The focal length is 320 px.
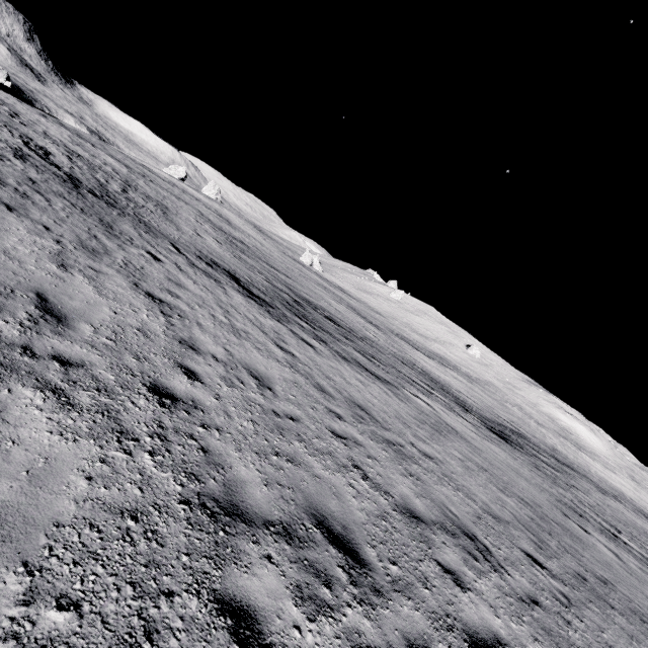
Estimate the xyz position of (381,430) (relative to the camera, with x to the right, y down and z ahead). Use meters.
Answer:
(1.69, 3.16, 9.59)

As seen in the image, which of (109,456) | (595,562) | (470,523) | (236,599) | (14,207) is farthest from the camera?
(595,562)

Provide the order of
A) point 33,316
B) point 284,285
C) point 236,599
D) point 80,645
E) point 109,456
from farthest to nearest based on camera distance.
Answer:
1. point 284,285
2. point 33,316
3. point 109,456
4. point 236,599
5. point 80,645

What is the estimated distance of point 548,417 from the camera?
204 ft

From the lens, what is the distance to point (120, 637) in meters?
2.40

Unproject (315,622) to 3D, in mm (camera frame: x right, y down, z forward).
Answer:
(-89, 3095, 3363)

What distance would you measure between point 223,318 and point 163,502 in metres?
7.09

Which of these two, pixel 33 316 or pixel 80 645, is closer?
pixel 80 645

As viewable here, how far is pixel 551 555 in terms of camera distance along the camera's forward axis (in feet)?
28.9

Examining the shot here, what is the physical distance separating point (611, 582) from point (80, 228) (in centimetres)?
1905

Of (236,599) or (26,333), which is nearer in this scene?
(236,599)

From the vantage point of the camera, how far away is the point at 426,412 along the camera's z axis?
15508 mm

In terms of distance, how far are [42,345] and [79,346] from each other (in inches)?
19.1

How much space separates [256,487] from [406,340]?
46451 mm

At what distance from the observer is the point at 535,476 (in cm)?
1733

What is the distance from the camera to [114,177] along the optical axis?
22.6 meters

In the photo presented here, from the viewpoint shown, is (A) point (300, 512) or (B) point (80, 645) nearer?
(B) point (80, 645)

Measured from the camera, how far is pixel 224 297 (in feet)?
40.8

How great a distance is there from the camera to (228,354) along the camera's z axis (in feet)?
26.1

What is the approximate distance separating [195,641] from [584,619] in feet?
27.9

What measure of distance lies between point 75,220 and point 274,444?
31.8ft

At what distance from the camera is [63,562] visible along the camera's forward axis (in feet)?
8.48

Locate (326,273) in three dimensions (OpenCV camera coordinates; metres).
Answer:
(0.59, -11.76, 76.00)
